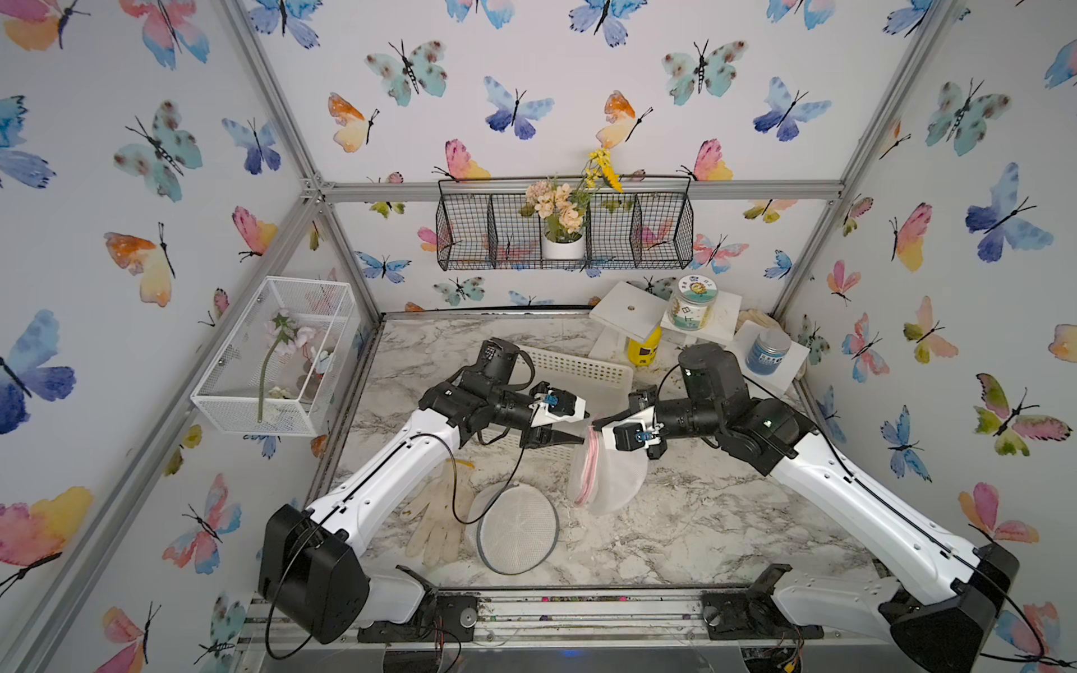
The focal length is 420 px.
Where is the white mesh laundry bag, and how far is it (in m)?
(518, 528), 0.808 m
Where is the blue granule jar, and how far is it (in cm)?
(767, 351), 85.3 cm
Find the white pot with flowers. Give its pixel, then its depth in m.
(558, 208), 0.825 m
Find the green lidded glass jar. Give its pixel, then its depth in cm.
(690, 309), 84.5 cm
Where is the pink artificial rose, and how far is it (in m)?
(284, 336), 0.760 m
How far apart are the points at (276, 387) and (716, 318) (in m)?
0.837
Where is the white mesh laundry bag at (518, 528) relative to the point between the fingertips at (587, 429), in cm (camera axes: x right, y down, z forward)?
-12.3, 20.8, 10.4
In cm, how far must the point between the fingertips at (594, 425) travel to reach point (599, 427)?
1.7
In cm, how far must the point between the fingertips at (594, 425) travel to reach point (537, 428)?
9.1
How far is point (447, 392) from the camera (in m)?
0.574
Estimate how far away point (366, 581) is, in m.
0.447
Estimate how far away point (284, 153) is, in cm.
86.2
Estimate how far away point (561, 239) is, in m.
0.938
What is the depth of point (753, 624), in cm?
72.2
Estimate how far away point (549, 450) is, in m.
0.918
